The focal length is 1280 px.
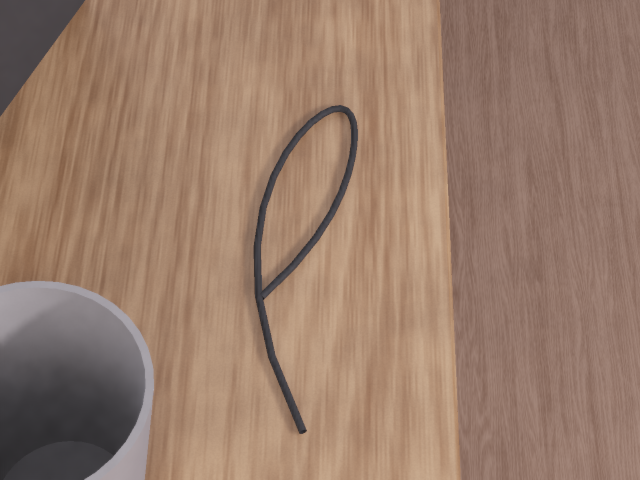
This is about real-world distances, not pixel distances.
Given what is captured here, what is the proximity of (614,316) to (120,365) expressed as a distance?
1066 millimetres

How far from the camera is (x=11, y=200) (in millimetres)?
627

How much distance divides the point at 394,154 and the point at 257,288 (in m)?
0.108

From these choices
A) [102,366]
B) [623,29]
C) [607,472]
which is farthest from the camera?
[623,29]

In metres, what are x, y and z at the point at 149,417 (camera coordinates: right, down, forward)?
(-0.060, 0.063, 0.453)

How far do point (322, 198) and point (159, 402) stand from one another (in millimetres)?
135

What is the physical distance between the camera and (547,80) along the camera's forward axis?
168.0cm

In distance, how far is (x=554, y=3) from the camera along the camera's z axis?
1.764 m

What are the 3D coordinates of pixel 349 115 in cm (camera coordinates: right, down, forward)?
(1.5, -6.4, 65.9)

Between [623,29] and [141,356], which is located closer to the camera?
[141,356]

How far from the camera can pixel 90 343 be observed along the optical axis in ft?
1.620

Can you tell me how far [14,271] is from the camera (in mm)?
603

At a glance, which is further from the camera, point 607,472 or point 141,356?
point 607,472

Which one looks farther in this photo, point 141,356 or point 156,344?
point 156,344

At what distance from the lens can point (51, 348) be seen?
19.75 inches

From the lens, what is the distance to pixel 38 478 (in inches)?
21.18

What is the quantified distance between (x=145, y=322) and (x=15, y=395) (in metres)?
0.087

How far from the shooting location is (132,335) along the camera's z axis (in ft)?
1.523

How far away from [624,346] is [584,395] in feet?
0.271

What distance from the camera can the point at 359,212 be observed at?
2.058 ft

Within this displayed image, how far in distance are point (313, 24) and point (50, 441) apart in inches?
11.01

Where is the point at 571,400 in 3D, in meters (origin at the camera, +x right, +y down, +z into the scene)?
(0.277, 0.177, 1.406)

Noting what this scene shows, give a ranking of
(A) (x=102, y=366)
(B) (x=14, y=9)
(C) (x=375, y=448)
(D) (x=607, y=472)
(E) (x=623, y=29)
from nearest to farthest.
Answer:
(A) (x=102, y=366), (C) (x=375, y=448), (B) (x=14, y=9), (D) (x=607, y=472), (E) (x=623, y=29)
